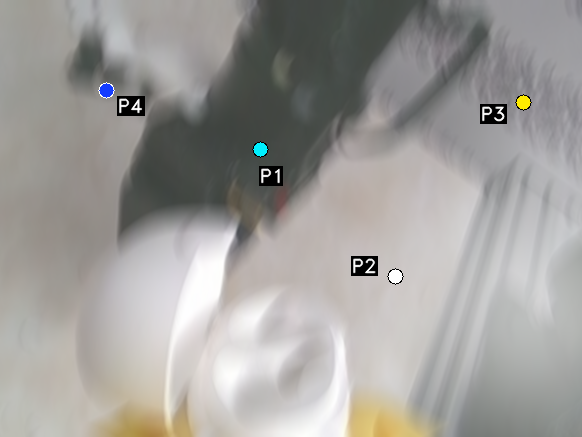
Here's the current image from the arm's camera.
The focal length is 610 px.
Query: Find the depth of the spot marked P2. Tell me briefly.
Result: Depth: 0.493m.
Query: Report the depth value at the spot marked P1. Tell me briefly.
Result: Maybe 0.261m.
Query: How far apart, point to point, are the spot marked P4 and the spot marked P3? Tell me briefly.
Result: roughly 0.519m
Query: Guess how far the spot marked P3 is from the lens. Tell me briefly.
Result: About 0.667m.
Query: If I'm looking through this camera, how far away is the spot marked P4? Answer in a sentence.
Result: I'd estimate 0.279m.
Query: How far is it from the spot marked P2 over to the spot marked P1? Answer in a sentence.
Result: They're about 0.263m apart.
